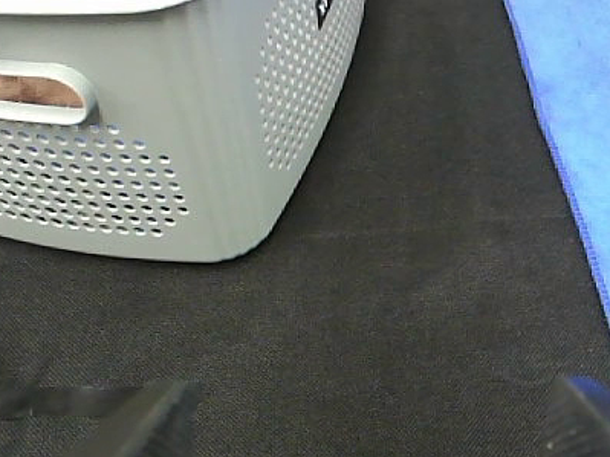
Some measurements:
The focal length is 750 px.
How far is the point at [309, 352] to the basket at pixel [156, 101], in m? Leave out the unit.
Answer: 0.158
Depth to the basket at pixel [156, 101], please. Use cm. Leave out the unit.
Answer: 36.8
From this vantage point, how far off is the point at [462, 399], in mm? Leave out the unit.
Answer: 392
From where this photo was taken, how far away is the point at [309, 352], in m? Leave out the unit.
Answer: 0.421
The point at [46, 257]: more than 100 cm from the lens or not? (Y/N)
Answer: N
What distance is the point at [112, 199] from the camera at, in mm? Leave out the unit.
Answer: 431
